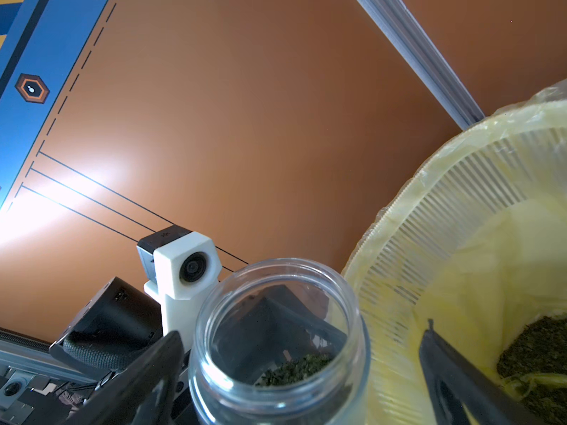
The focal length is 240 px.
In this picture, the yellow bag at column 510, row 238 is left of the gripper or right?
right
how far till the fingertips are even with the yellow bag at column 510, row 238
167 millimeters
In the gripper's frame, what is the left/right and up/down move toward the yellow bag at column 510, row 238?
right 236 millimeters and down 62 millimeters
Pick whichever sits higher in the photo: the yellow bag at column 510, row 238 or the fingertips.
the yellow bag at column 510, row 238
